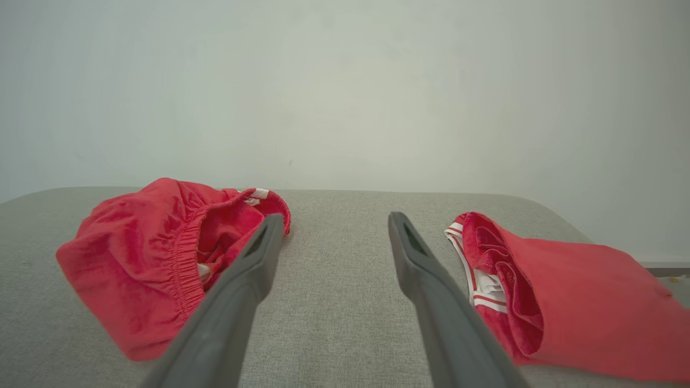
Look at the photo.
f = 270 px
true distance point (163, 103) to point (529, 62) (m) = 0.805
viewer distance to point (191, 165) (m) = 0.666
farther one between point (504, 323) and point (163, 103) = point (163, 103)
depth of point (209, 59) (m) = 0.555
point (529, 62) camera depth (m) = 0.527
